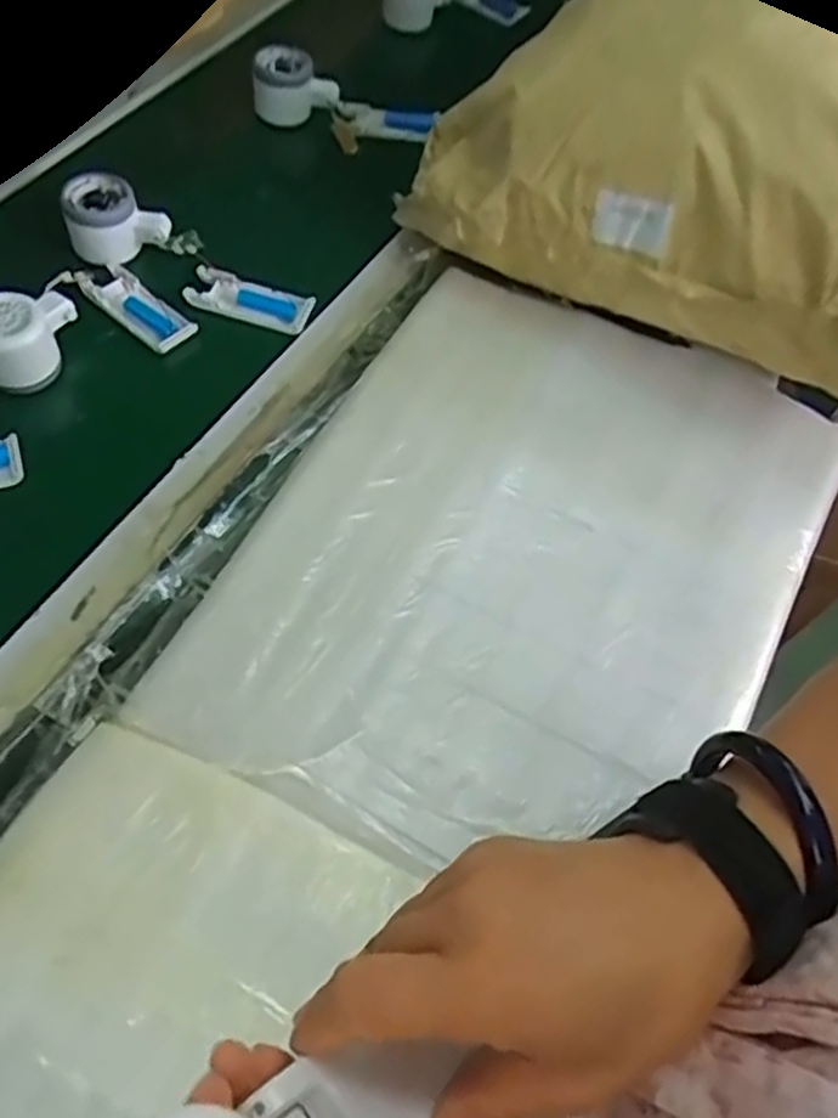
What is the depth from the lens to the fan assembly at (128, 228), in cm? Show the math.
Edge pixels: (63, 186), (296, 334)
Real size parallel to the image plane ≈ 23.1 cm
Size in pixels = √((296 - 63)² + (334 - 186)²) = 276 px
Focal length ≈ 840 px
Depth = focal length · real size / size in pixels = 840 · 23.1 / 276 = 70.3 cm
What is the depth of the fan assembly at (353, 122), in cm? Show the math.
Edge pixels: (252, 61), (425, 141)
Real size parallel to the image plane ≈ 18.8 cm
Size in pixels = √((425 - 252)² + (141 - 61)²) = 191 px
Depth = focal length · real size / size in pixels = 840 · 18.8 / 191 = 82.7 cm
